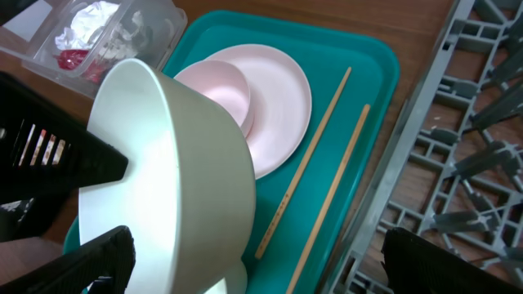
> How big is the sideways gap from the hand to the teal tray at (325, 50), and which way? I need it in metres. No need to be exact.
It comes to 0.08 m right.
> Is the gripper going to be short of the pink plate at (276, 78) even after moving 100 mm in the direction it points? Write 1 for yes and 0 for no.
1
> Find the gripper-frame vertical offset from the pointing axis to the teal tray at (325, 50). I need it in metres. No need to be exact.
The up/down move of the end effector in its own frame that lines it up with the teal tray at (325, 50) is 0.04 m up.
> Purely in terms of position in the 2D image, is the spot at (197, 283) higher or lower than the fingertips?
The spot at (197, 283) is lower in the 2D image.
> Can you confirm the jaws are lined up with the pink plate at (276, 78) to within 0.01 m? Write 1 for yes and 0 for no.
0
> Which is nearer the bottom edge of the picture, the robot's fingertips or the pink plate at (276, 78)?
The robot's fingertips are closer to the bottom edge than the pink plate at (276, 78).
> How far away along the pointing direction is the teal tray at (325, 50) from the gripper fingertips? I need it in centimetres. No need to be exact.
I'd say 28 cm.
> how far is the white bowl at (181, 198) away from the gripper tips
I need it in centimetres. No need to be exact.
The fingertips are 3 cm from the white bowl at (181, 198).
